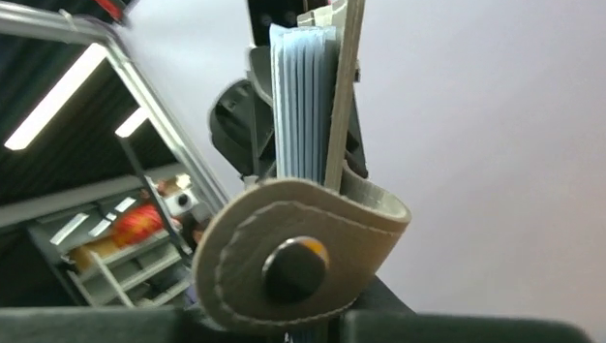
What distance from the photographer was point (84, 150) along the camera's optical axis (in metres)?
4.108

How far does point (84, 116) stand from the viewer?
3.610 m

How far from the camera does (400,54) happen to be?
2.097 ft

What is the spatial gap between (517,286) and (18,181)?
14.163 feet

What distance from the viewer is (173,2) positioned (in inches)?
30.06

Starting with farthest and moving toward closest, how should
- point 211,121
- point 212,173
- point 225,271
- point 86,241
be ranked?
1. point 86,241
2. point 212,173
3. point 211,121
4. point 225,271

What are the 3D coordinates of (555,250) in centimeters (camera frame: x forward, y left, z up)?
(59.6, -38.1, -11.9)

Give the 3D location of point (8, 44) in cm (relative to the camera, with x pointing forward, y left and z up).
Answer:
(251.1, 168.1, 72.7)

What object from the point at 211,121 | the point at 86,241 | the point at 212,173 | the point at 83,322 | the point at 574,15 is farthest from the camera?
the point at 86,241

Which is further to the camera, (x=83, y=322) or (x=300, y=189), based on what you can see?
(x=300, y=189)

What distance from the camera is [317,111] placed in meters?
0.084

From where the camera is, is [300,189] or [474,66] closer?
[300,189]

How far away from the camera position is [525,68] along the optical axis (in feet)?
1.886

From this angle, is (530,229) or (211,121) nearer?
(211,121)

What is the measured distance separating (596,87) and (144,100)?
740 mm

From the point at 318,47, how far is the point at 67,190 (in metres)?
5.036

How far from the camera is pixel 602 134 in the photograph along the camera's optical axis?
1.806 feet

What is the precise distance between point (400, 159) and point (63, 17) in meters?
0.606

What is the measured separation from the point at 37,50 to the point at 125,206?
87.49 inches

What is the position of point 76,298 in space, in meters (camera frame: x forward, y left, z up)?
(4.134, 2.179, -1.236)

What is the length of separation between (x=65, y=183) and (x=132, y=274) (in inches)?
45.31

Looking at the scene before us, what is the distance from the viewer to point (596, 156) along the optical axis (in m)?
0.557

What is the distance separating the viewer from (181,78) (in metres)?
0.781
